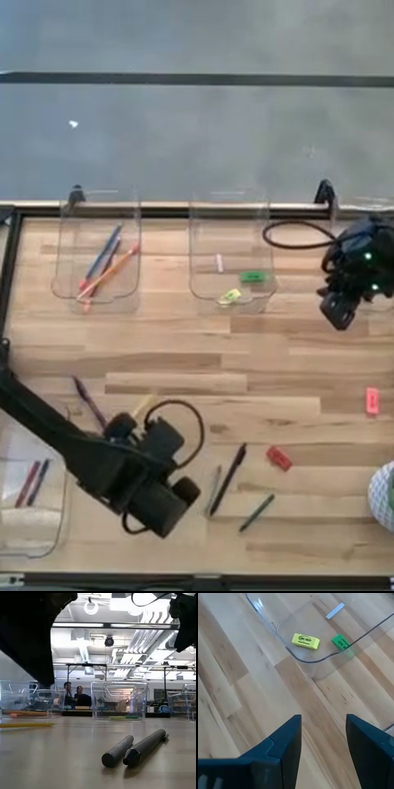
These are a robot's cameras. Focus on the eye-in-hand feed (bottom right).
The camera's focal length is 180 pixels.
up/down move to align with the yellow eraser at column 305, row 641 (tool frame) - 26 millimetres up
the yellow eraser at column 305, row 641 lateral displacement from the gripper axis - 18 millimetres left
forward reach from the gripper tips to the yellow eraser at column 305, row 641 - 245 millimetres
